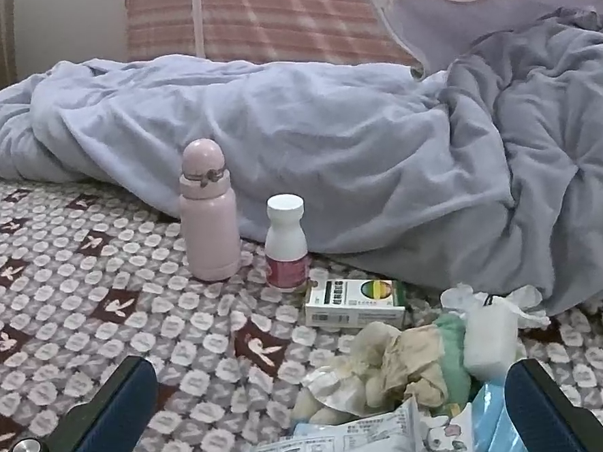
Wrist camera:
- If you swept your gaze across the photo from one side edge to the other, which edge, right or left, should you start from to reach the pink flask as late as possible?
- Right.
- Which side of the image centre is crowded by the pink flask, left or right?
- Left.
